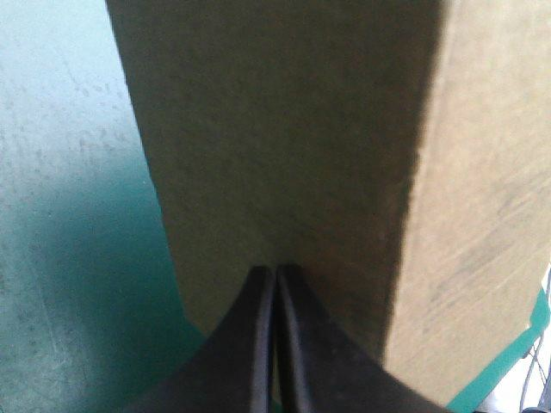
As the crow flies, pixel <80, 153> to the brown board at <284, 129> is 29.2 cm.
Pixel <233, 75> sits 10.9 cm from the camera.
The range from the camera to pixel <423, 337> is 12.1 cm.
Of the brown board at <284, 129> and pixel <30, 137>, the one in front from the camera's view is the brown board at <284, 129>.
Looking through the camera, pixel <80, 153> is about 34.7 cm away.
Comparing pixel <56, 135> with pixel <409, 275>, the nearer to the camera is pixel <409, 275>.
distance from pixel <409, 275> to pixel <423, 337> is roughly 3.4 cm
